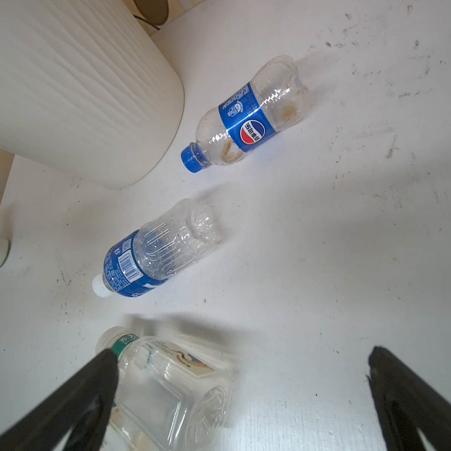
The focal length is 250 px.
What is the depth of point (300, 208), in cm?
25.8
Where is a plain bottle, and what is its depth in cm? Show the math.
Position in the image: (264, 108)
Edge pixels: (188, 169), (298, 78)
Size in pixels = √((298 − 188)² + (169 − 78)²) = 143 px
Physical size ≈ 15.1 cm
Depth = focal length × physical size / size in pixels = 250 × 15.1 / 143 = 26.4 cm
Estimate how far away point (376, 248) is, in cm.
21.7
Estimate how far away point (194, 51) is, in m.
0.42
